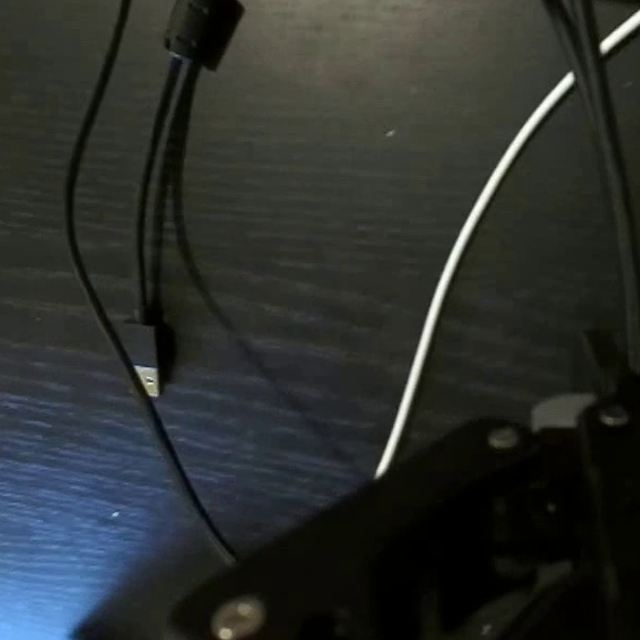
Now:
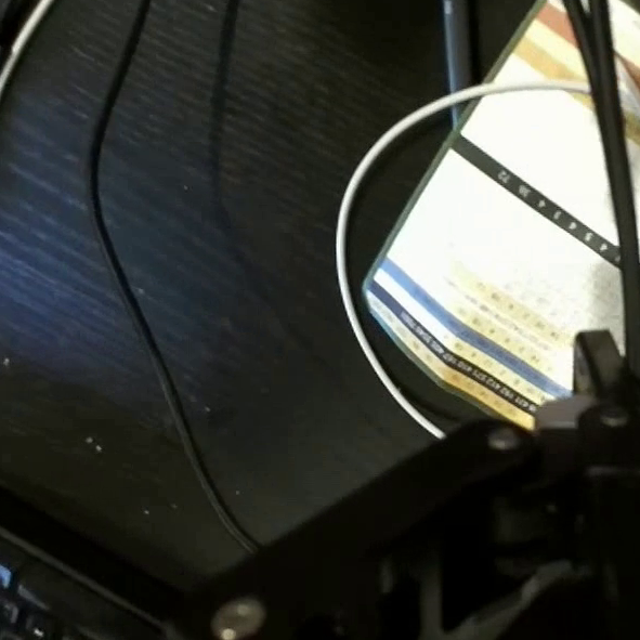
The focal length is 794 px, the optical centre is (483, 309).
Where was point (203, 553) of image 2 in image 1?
out of view
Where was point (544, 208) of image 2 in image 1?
out of view
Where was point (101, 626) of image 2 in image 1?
out of view
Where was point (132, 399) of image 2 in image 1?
out of view
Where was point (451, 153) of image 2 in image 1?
out of view
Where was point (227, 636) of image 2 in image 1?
on the gripper
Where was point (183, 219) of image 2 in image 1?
out of view
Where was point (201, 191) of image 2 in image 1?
out of view
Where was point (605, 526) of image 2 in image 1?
on the gripper
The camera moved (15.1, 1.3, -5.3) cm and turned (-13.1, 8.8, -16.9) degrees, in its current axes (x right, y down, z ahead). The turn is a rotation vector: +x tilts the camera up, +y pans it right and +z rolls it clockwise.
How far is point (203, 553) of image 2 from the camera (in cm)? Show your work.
In image 1: out of view, so can't triangulate
Estimated depth ≈ 39.5 cm
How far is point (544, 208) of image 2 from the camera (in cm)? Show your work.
In image 1: out of view, so can't triangulate
Estimated depth ≈ 27.3 cm
